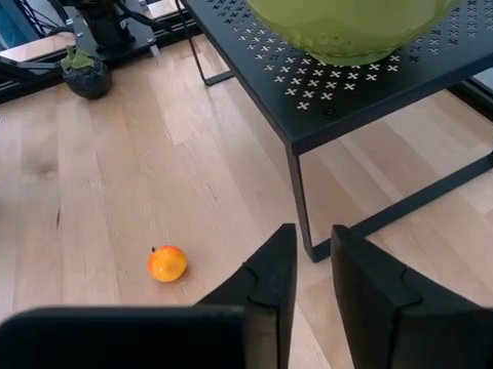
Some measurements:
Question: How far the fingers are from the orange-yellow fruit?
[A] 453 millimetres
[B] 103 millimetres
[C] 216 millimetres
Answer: C

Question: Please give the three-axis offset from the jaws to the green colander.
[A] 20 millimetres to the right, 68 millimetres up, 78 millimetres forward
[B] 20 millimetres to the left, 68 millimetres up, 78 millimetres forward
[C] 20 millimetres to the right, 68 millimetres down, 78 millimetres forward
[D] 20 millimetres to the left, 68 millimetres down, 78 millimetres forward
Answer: A

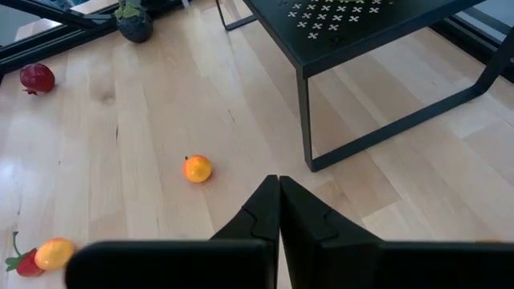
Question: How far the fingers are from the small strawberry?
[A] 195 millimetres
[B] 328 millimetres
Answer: B

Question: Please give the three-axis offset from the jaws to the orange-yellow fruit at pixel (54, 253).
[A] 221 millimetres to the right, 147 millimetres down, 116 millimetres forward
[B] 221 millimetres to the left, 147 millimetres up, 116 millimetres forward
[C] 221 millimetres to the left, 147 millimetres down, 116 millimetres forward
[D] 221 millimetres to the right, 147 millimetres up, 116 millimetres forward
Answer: C

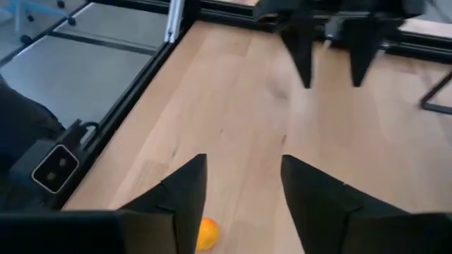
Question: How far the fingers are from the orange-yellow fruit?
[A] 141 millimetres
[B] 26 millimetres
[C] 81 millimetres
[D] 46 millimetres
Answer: A

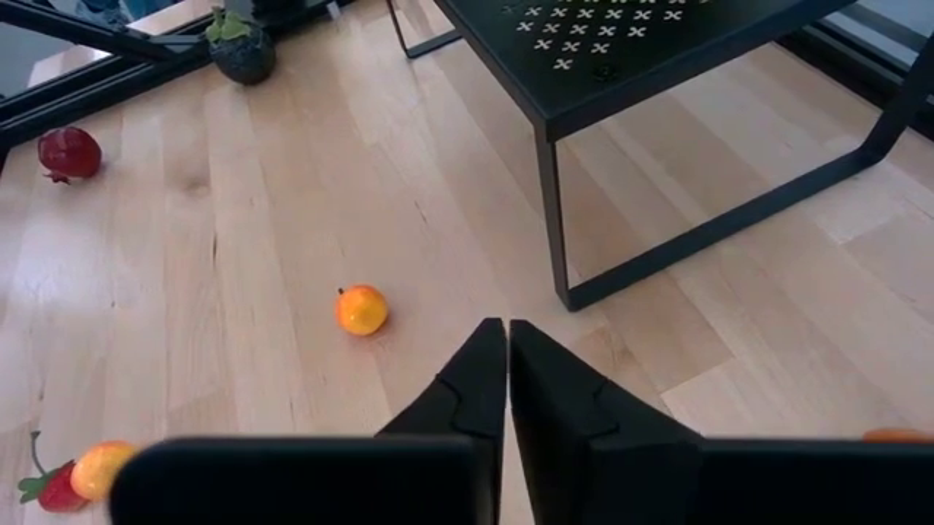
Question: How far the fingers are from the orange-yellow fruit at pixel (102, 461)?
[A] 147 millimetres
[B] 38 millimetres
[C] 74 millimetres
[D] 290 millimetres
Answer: D

